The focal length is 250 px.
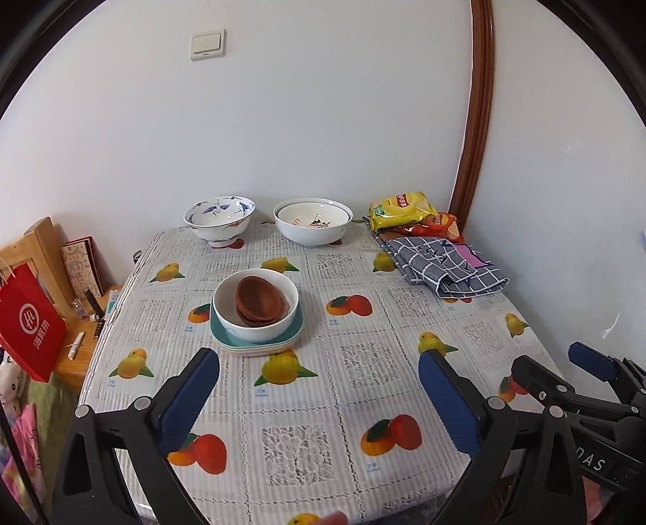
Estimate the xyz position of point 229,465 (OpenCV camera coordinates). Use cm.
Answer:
(-10.3, 21.3, 21.6)

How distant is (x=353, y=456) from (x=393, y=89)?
815 millimetres

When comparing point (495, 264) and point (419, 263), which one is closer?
point (419, 263)

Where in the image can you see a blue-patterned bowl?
(219, 220)

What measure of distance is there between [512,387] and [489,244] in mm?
521

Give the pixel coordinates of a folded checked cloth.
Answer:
(439, 268)

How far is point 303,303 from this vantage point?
43.8cm

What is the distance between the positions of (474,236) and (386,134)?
0.451 m

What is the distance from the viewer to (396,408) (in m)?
0.291

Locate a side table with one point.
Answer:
(70, 370)

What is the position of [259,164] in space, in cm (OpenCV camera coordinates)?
(-16.0, -31.2, 60.1)

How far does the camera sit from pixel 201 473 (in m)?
0.198

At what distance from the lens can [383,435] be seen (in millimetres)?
261

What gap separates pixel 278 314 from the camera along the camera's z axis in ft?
1.132

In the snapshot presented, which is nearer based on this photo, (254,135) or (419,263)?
(419,263)

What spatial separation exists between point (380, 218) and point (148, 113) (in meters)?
0.708

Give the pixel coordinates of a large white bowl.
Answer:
(311, 221)

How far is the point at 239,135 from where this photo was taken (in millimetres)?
542

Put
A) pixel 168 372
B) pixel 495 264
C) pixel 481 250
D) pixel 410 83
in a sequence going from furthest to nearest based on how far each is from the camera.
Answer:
pixel 481 250
pixel 495 264
pixel 410 83
pixel 168 372

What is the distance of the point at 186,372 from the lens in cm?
8.6

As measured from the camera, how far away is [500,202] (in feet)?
1.936
